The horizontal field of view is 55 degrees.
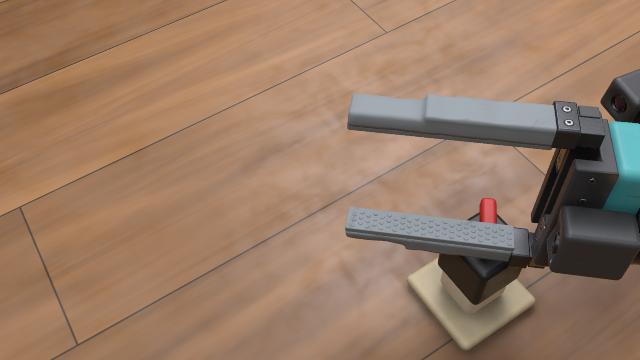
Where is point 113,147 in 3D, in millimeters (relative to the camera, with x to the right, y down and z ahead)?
(-180, -28, 531)

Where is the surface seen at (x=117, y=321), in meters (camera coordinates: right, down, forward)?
(-0.144, 0.101, 0.434)

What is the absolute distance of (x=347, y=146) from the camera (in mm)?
522

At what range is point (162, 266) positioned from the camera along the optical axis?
45.9 centimetres

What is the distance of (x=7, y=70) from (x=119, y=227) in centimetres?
23.5

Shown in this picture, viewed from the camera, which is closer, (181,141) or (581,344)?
(581,344)

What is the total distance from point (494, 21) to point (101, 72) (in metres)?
0.389

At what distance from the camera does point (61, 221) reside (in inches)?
19.18

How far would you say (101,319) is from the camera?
43.6 centimetres

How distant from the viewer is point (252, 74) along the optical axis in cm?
57.9

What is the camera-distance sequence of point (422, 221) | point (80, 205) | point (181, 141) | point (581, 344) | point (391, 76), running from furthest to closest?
point (391, 76) > point (181, 141) > point (80, 205) > point (581, 344) > point (422, 221)

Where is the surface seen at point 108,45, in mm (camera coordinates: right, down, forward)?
(-212, -135, 612)

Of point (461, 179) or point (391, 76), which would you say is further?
point (391, 76)

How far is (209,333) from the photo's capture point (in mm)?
426

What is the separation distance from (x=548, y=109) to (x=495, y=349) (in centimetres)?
18.9

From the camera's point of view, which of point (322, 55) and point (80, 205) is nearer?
point (80, 205)

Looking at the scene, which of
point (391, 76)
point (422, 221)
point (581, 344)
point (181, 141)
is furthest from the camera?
point (391, 76)

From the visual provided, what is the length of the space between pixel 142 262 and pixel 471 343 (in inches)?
9.68

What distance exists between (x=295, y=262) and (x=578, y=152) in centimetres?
22.6

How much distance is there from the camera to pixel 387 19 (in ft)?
2.030

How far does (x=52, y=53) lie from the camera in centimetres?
60.8

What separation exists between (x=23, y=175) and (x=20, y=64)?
0.473 ft

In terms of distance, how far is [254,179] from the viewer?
1.656 feet
